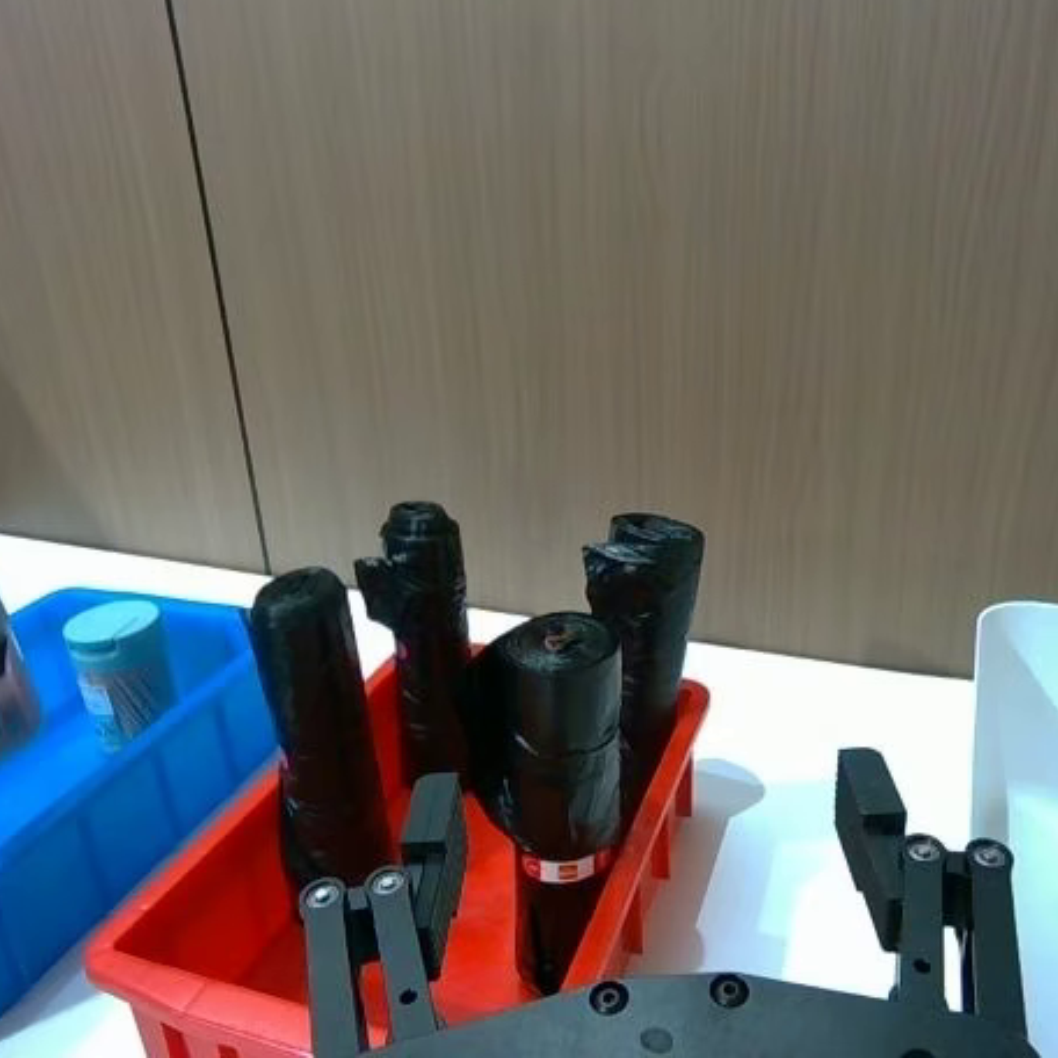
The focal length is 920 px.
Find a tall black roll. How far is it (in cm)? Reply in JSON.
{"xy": [332, 801], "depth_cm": 39.0}
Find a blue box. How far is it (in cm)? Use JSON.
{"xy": [22, 848], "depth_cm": 37.0}
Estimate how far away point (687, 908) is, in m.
0.432
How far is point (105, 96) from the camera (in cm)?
65.3
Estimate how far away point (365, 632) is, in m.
0.689
